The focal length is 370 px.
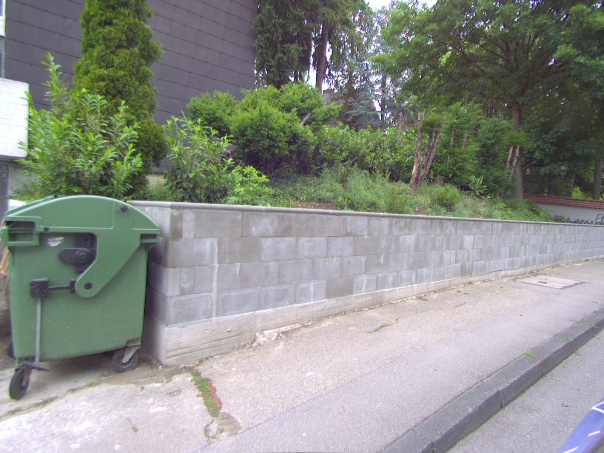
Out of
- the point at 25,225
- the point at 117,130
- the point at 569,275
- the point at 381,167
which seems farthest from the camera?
the point at 381,167

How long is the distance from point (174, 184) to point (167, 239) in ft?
6.45

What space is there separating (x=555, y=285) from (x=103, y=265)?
7.85 metres

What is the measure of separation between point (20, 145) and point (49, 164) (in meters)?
0.34

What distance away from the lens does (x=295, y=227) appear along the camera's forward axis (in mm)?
4222

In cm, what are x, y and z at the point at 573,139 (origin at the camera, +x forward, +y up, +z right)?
(1628, 365, 1185)

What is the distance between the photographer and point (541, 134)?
654 inches

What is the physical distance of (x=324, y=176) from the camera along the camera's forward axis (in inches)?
339

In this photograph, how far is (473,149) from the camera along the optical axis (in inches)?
538

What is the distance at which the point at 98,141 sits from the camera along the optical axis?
164 inches

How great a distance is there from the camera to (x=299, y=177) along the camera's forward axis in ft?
25.5

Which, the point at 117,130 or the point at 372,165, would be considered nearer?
the point at 117,130

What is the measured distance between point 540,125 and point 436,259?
14503 millimetres

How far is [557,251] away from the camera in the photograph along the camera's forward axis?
34.2 feet

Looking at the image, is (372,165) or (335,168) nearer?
(335,168)

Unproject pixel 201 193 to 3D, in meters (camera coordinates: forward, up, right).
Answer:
(5.54, 0.48, -1.48)

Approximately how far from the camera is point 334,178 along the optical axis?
8.84m

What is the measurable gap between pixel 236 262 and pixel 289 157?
4.18m

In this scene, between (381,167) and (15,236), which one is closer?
(15,236)

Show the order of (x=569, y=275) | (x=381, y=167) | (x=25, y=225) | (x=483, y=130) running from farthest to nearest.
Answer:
(x=483, y=130)
(x=381, y=167)
(x=569, y=275)
(x=25, y=225)

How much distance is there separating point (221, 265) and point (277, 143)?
3.16 metres

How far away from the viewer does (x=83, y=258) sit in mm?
2807

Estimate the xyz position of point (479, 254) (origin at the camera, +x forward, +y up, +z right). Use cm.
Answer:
(727, -52, 345)
